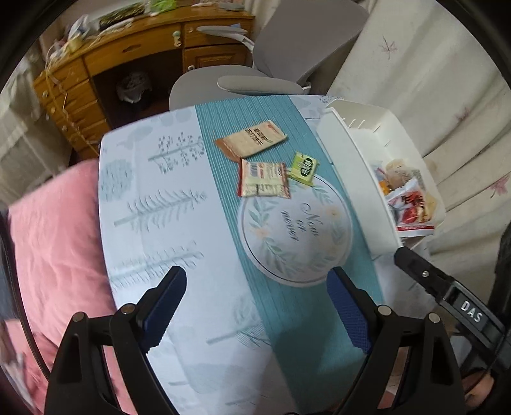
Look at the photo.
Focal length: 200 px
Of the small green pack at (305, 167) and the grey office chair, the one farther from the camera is the grey office chair.
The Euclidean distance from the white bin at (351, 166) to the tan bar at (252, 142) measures 18.1 cm.
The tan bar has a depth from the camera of 33.0 cm.
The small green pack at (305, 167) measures 4.3 cm across.
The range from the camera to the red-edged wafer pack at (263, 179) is 31.0 cm.
